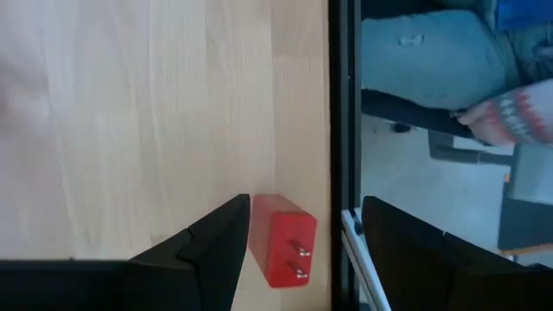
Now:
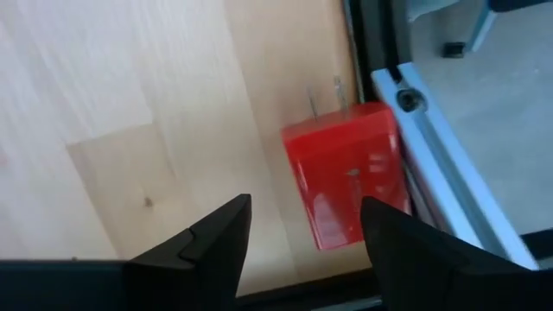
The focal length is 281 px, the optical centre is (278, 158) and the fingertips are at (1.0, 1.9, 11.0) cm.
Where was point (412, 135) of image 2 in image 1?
[362, 249]
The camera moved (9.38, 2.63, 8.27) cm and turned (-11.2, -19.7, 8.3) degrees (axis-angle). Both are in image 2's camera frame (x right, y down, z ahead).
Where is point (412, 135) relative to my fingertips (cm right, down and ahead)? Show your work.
Same point in image 1: (362, 249)
Lens distortion: small
With the camera's turn undone = (362, 249) rotated by (11.2, 19.7, -8.3) degrees = (489, 180)
Parallax in x = 489 - 412 = 77 px
Pixels from centre = 489 - 278 = 211 px
Depth = (focal length * move right - pixels from centre * move ahead) / parallax = (281 * 9.38 - 211 * 8.27) / 77 = (2635.78 - 1744.97) / 77 = 890.81 / 77 = 11.6 cm
Right of the camera = (x - centre x) * depth / focal length = (412 - 278) * 11.6 / 281 = 5.5 cm
Down from the camera = (y - centre y) * depth / focal length = (135 - 158) * 11.6 / 281 = -0.9 cm
From the fingertips = (right, down, depth) - fingertips = (5.5, -0.9, 11.6) - (1.0, 1.9, 11.0) = (4.5, -2.8, 0.6) cm
Between the fingers? no
